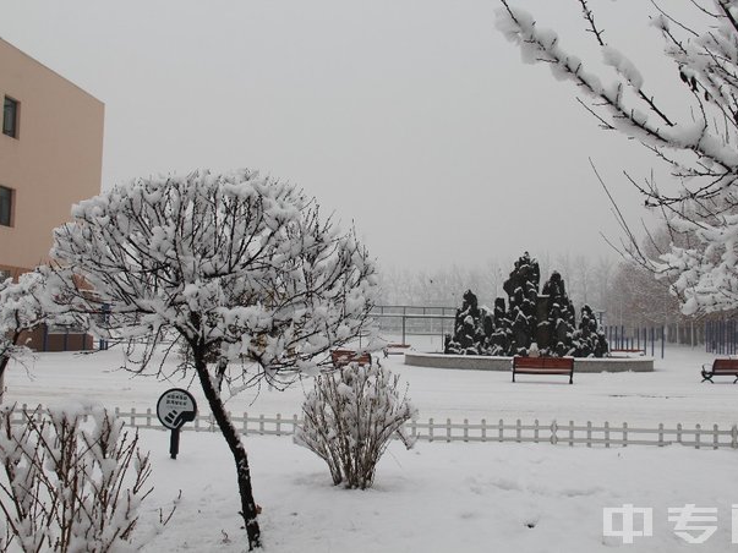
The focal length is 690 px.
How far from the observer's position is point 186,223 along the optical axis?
20.4 feet

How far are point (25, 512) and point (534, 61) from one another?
3.49m

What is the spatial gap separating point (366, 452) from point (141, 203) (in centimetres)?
367

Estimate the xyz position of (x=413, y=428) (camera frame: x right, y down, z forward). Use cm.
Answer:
(69, 239, 1076)

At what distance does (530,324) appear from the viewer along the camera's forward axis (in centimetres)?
2774

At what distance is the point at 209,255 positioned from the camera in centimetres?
628

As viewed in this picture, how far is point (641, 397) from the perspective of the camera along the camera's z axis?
699 inches

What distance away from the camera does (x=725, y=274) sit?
637 cm

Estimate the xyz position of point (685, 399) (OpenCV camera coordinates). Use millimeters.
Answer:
(8039, 3120, 17314)

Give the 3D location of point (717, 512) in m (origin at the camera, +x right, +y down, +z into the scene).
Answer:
(3.60, 2.43, 7.05)

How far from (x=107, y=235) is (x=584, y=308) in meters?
26.2

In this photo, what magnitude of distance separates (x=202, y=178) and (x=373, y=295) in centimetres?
201

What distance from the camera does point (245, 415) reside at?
1115 centimetres

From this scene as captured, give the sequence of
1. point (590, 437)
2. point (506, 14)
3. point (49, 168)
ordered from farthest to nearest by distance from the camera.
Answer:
point (49, 168) → point (590, 437) → point (506, 14)

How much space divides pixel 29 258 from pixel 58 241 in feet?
91.2

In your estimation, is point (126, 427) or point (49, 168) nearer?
point (126, 427)

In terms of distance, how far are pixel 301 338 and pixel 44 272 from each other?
2.52 m

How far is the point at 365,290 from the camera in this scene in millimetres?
6829

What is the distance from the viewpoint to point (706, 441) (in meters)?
11.6

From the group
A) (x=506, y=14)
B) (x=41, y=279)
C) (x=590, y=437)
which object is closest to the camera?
(x=506, y=14)

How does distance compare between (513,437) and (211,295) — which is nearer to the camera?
(211,295)

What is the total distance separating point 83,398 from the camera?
13.6 feet

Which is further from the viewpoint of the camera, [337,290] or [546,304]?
[546,304]
